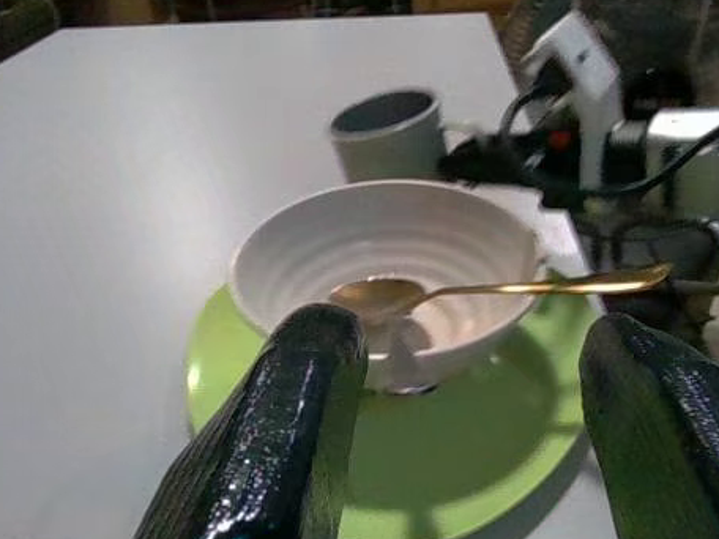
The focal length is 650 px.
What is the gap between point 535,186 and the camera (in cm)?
32.7

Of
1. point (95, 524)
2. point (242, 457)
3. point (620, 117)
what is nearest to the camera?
point (242, 457)

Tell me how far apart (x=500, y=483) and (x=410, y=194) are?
163mm

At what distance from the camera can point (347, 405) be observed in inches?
3.28

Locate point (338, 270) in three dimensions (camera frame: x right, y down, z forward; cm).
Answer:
(-1.1, 0.0, 34.5)

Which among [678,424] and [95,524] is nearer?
[678,424]

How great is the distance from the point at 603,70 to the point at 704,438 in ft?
0.990

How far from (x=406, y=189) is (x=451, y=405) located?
12.3 cm

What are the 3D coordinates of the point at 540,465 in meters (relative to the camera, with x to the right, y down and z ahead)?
(0.075, 0.081, 0.261)

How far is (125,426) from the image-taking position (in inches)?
11.86

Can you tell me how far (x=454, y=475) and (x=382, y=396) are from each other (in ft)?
0.175

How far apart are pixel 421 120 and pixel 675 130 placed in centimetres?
13.6

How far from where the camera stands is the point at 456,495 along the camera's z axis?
0.830 ft

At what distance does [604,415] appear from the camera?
8.9 cm

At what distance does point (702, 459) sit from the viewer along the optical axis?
6.0 centimetres

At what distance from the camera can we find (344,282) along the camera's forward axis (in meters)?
0.339

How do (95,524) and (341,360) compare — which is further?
(95,524)

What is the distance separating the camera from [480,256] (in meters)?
0.333

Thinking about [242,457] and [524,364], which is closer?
[242,457]

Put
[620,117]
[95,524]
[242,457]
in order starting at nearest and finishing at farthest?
[242,457]
[95,524]
[620,117]

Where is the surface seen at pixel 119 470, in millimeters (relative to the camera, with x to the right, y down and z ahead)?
(-102, 86, 282)

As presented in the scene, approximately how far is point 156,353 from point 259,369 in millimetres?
283

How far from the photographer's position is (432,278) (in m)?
0.342
